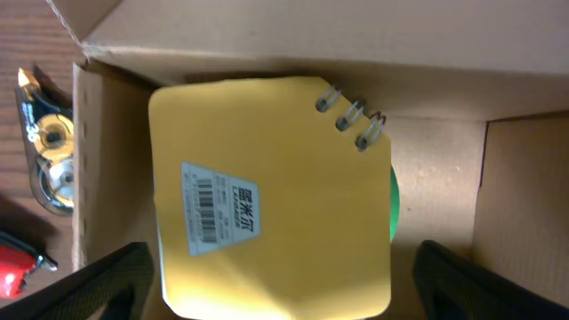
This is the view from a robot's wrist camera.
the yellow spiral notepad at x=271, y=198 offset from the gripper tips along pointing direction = 0.006 m
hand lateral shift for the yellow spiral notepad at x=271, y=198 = left: 0.003 m
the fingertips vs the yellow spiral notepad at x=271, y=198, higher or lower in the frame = lower
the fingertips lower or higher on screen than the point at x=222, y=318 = higher
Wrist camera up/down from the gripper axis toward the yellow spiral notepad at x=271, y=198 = up
